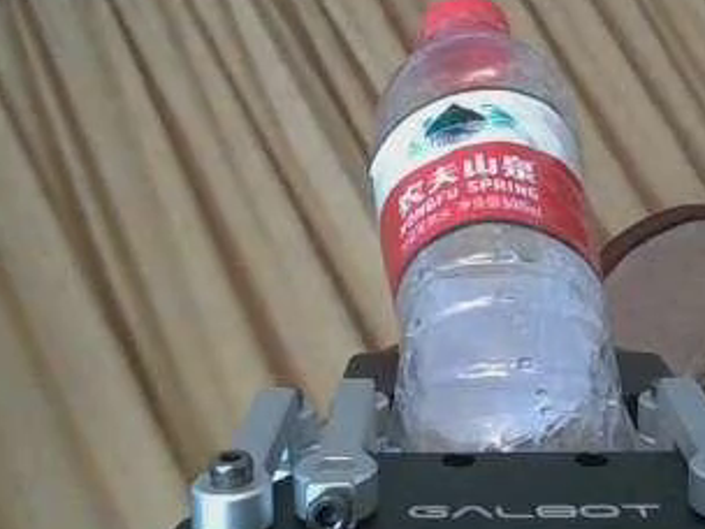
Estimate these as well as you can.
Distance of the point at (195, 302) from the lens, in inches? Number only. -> 85.6
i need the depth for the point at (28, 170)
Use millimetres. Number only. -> 2164
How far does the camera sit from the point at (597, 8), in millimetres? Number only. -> 2527
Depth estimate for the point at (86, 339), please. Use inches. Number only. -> 82.9
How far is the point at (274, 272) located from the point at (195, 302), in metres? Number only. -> 0.190
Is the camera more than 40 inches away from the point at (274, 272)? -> Yes.
